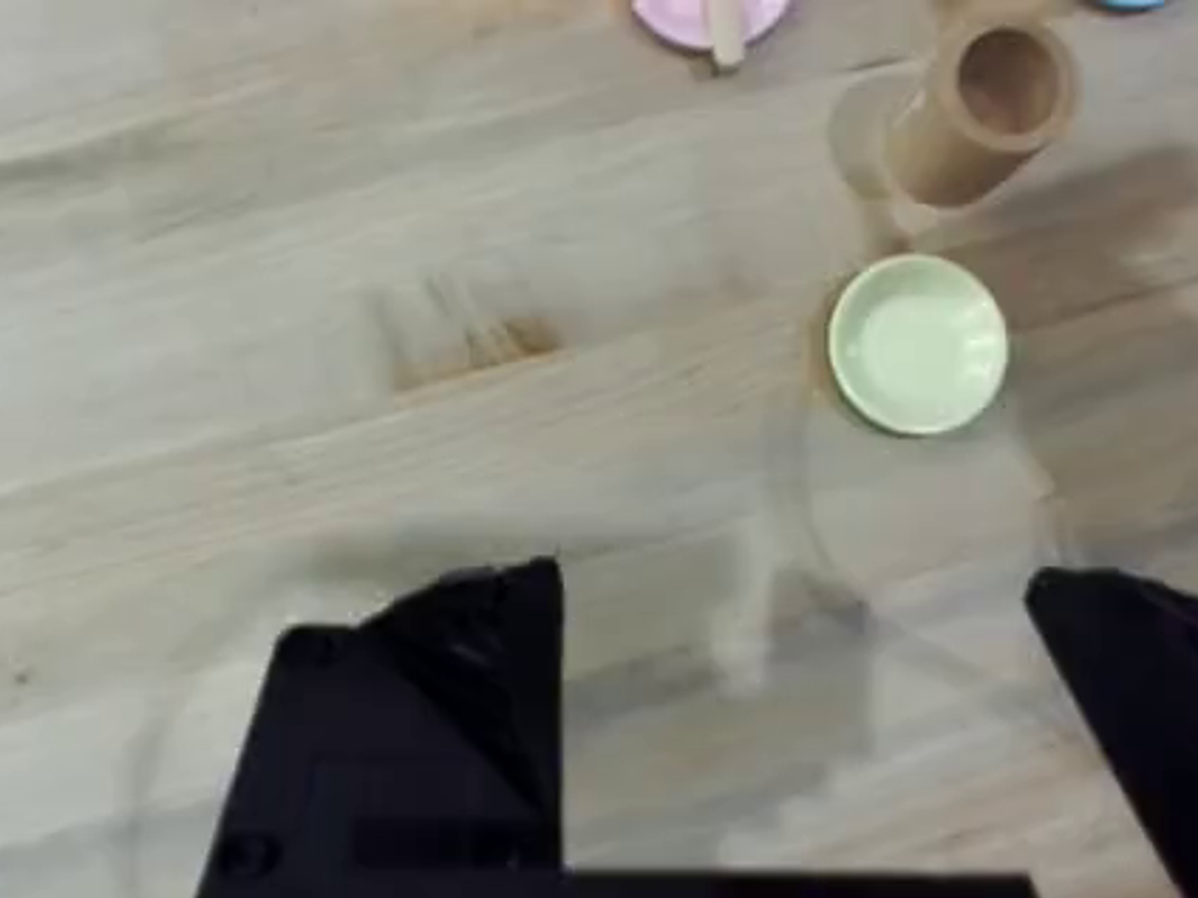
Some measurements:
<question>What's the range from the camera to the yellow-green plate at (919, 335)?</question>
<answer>18.0 in</answer>
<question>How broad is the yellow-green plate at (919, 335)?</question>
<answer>3.1 in</answer>
